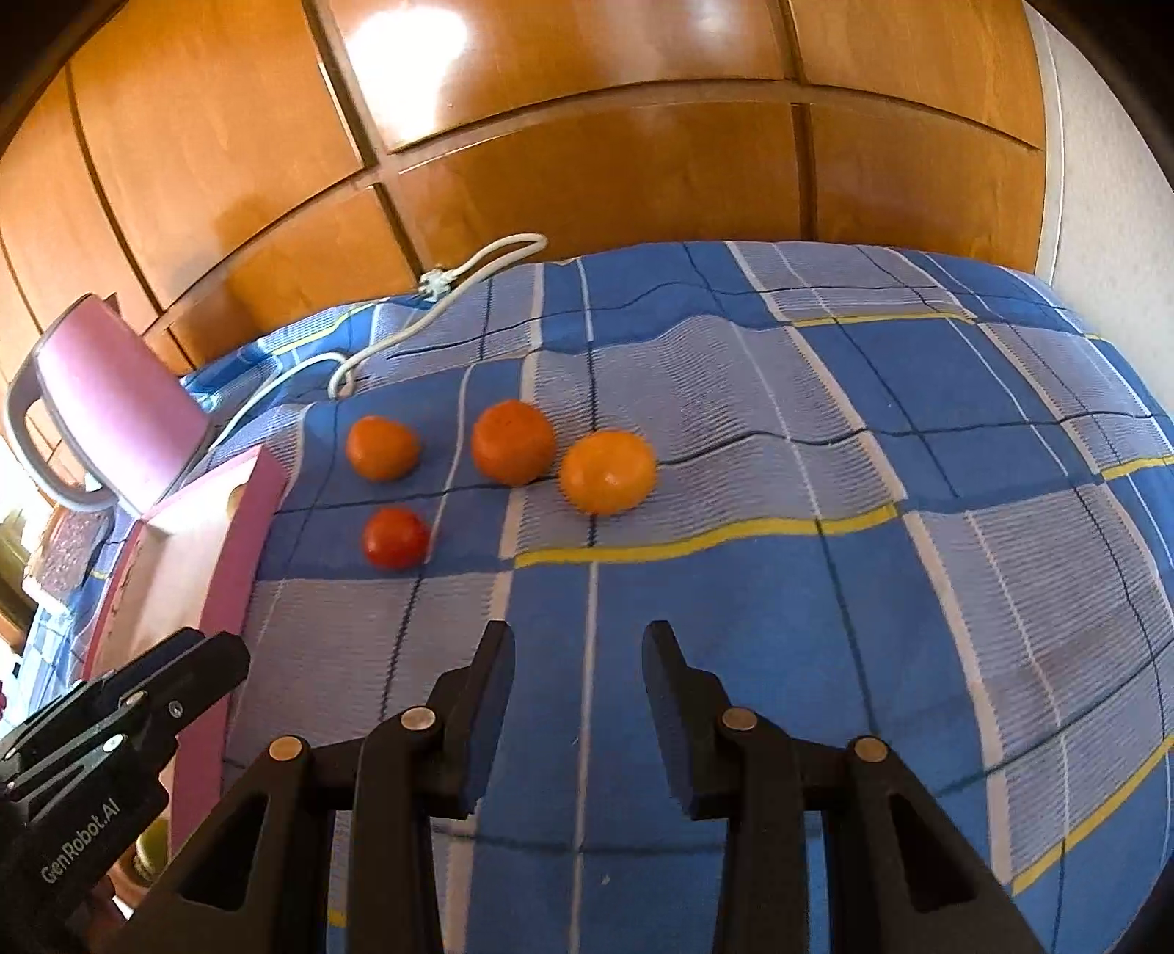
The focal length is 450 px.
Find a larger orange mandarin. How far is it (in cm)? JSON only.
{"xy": [511, 442], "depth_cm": 19.6}
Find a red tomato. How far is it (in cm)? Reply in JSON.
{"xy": [393, 534], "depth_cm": 18.4}
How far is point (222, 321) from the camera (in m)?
0.40
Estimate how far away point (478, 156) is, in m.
0.30
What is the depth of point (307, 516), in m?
0.24
